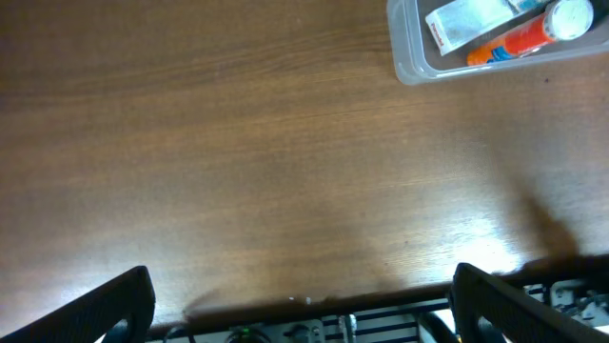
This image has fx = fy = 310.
For this image, determine the depth of pixel (298, 324). (in centimetres) A rough figure will do. Answer in a sentence.
Along the camera's viewing axis, pixel (298, 324) is 39 cm out.
nearer the camera? pixel (502, 102) or pixel (46, 322)
Answer in a sentence.
Between pixel (502, 102) and pixel (46, 322), the lens is nearest to pixel (46, 322).
Camera distance of pixel (321, 239), in centimetres? A rough figure will do. Answer in a sentence.
Pixel (321, 239) appears at a camera distance of 41 cm.
Is the distance from the camera to pixel (528, 49) smaller than the distance from the camera to pixel (596, 171)? Yes or no?
Yes.
Distance of pixel (209, 150) from the lens, in centimetres? A rough figure will do. Answer in a sentence.
Seen from the camera, pixel (209, 150) lies at a depth of 40 cm.
What is the direct line distance between pixel (46, 322) and pixel (321, 239), in centimetres? A rough figure will do. Answer in a sentence.
A string stretched from pixel (46, 322) to pixel (321, 239) would measure 36 cm.
Say how far pixel (298, 324) is from pixel (209, 150). (in centimetres) A rough figure will do. Answer in a sentence.
A straight line from pixel (298, 324) to pixel (209, 150) would be 25 cm long.
